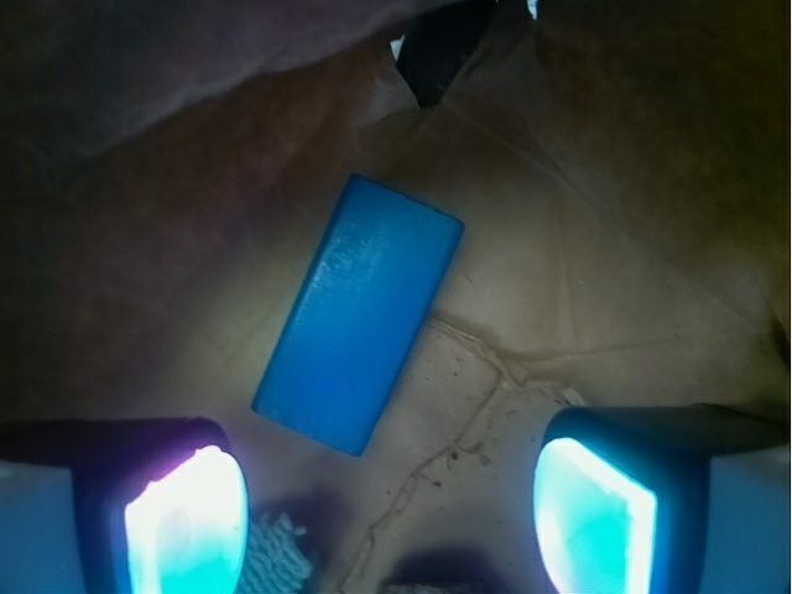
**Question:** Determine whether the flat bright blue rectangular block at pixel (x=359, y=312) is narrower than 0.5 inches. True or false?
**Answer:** false

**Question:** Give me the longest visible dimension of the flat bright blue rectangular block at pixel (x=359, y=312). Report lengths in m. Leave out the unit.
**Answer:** 0.061

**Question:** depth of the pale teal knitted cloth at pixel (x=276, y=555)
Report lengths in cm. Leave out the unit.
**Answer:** 10.4

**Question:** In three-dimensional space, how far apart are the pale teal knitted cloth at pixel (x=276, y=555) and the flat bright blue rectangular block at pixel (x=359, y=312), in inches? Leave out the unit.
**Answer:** 2.7

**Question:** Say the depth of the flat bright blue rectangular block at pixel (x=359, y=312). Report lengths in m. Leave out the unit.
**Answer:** 0.095

